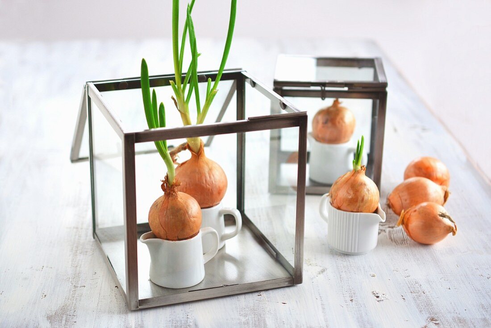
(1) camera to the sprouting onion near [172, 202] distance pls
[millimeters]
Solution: 1057 millimeters
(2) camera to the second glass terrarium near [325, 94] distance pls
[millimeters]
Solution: 1314 millimeters
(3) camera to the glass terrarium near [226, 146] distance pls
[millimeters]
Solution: 1196 millimeters
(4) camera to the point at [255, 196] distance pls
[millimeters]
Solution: 1220 millimeters
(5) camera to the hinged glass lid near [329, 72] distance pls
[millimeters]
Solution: 1375 millimeters
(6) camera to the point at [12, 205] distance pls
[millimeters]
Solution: 1313 millimeters
